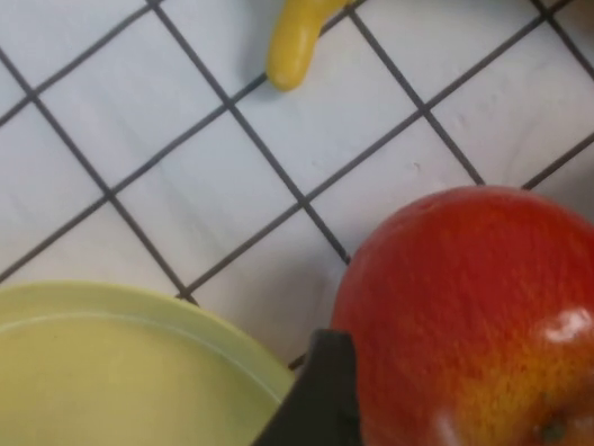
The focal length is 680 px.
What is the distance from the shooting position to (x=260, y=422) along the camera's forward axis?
21.3 cm

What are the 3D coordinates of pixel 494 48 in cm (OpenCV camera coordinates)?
(6.3, -5.6, 22.1)

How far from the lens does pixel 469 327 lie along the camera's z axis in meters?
0.15

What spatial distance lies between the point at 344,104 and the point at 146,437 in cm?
12.4

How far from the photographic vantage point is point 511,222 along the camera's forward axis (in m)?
0.15

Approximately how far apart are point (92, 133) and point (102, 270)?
4.4 centimetres

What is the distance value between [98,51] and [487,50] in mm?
125

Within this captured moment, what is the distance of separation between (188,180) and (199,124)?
0.061 ft

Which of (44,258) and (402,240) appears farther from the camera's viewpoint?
(44,258)

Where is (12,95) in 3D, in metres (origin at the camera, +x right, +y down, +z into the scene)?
(-0.091, -0.041, 0.223)

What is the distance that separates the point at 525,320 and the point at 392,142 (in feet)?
0.30

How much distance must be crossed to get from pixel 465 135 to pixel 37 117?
137 mm

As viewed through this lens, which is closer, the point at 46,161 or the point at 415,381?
the point at 415,381

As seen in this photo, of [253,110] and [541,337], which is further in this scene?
[253,110]

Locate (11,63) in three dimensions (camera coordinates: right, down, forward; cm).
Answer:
(-9.2, -5.1, 22.4)

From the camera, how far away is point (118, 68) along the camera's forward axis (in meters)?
0.22

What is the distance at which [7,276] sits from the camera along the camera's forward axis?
0.728 feet

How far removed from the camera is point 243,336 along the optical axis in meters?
0.20

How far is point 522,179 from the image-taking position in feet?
0.72

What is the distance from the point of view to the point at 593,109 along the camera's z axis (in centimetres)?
22.0

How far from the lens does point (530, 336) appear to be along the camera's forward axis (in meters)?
0.14
